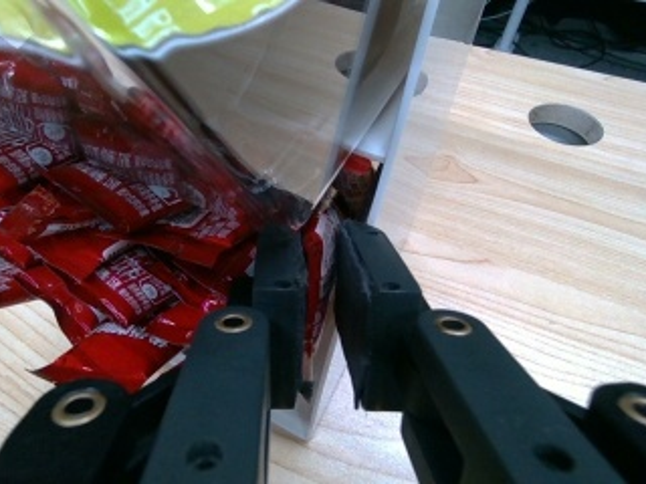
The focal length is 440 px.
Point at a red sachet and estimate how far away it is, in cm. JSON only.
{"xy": [132, 204], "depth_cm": 8.8}
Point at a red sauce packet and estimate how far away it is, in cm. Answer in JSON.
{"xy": [120, 355], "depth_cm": 10.8}
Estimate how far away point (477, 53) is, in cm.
37.6
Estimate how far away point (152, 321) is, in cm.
11.8
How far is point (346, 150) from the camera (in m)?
0.10
